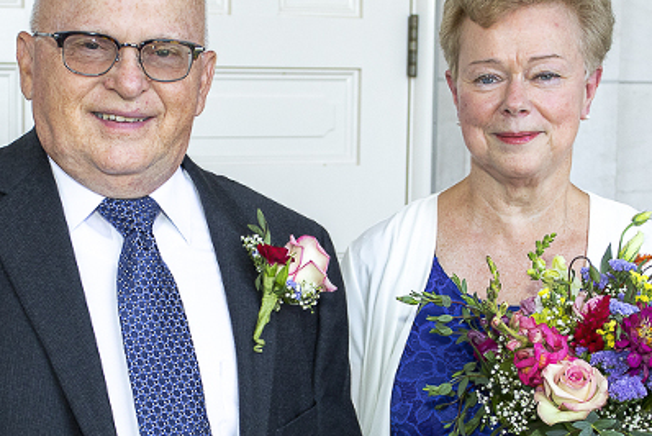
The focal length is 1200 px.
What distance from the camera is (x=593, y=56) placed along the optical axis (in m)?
2.30

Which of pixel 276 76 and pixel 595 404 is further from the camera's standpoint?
pixel 276 76

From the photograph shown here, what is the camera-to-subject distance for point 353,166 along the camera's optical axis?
4.03m

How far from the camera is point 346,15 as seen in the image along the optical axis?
3.98 meters

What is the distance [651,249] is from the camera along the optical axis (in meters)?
2.31

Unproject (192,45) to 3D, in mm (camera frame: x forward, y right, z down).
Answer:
(1839, -204, -264)

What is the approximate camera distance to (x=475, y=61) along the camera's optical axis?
2253 millimetres

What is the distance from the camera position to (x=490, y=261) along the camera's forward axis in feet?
7.13

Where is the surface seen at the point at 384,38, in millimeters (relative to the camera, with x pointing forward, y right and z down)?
(4035, 192, -595)

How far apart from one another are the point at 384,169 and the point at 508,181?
179 centimetres

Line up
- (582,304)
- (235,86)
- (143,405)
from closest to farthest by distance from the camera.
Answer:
(143,405) → (582,304) → (235,86)

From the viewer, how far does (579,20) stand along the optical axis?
226 centimetres

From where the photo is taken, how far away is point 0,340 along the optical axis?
1688mm

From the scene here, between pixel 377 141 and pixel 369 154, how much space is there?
5 centimetres

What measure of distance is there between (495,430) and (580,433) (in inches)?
10.3

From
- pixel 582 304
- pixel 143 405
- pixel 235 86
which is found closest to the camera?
pixel 143 405

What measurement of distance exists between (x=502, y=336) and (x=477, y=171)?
406 millimetres

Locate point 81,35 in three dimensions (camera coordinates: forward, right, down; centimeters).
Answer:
(178, -36, -27)

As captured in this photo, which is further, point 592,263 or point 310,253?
point 592,263

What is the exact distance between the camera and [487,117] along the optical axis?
2.24 m

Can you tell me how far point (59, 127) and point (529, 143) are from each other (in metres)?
0.88

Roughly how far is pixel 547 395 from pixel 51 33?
3.15ft
